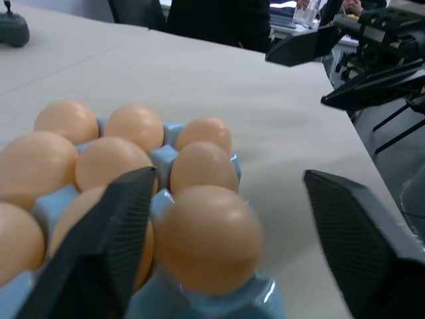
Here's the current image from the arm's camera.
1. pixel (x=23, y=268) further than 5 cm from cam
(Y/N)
Y
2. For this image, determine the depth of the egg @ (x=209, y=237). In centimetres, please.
9.3 cm
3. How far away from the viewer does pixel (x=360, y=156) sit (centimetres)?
30.6 cm
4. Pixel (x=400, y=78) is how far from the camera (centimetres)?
16.9 cm
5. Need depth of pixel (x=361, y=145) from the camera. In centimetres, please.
32.8 cm
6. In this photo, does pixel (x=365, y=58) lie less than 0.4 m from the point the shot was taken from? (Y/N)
Y
